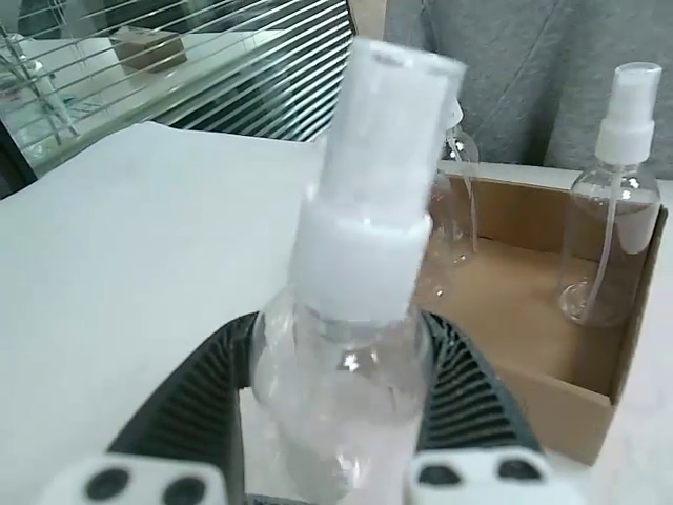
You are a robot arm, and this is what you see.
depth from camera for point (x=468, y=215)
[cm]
Along the camera's viewing axis, point (x=468, y=215) is 33.2 cm out.
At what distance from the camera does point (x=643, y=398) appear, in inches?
Point (x=643, y=398) is at a depth of 9.8 in.
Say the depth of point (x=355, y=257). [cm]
The distance from the camera to point (x=355, y=257) is 9.3 cm.
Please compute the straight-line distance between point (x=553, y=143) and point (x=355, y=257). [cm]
The straight-line distance between point (x=553, y=143) and point (x=355, y=257) is 39.8 cm.
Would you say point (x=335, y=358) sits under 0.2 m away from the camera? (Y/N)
Y.
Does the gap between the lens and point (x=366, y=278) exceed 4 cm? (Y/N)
Y.
